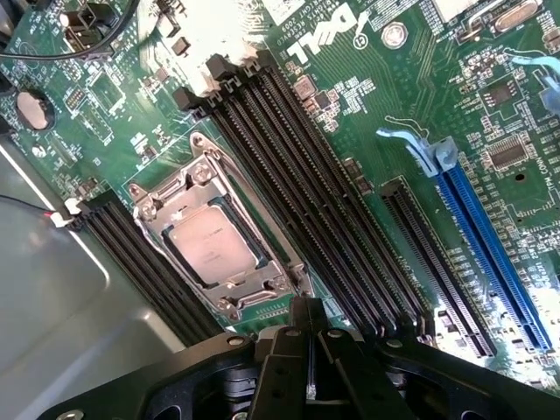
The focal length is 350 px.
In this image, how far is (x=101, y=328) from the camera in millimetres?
216

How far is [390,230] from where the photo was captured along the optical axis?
0.151 meters

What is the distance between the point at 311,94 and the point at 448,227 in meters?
0.078

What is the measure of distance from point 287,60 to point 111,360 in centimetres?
20.3

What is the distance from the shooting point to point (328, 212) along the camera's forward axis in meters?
0.152

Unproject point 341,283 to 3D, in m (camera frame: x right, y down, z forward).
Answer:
(0.031, 0.034, 0.172)

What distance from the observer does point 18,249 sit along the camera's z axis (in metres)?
0.197

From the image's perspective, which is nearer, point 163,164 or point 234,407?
point 234,407

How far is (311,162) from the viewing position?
0.149 metres

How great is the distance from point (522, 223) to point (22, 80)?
0.829 feet

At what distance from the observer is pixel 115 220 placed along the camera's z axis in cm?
20.5

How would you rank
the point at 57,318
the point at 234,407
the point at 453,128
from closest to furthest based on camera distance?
the point at 234,407 → the point at 453,128 → the point at 57,318

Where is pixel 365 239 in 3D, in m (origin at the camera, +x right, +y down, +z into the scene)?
(0.038, 0.011, 0.155)

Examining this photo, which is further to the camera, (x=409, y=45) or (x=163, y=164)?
(x=163, y=164)

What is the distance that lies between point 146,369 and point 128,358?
0.520 ft

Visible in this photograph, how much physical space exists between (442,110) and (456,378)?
0.088 metres

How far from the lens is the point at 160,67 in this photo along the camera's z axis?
0.153 m

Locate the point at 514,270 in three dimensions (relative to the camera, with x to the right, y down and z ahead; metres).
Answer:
(0.093, 0.022, 0.135)

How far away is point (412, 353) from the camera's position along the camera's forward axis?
0.321ft

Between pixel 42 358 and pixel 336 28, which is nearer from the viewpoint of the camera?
pixel 336 28

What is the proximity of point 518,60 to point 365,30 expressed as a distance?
0.162 ft

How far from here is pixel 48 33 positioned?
16.6 cm

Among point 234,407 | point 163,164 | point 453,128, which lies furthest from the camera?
point 163,164
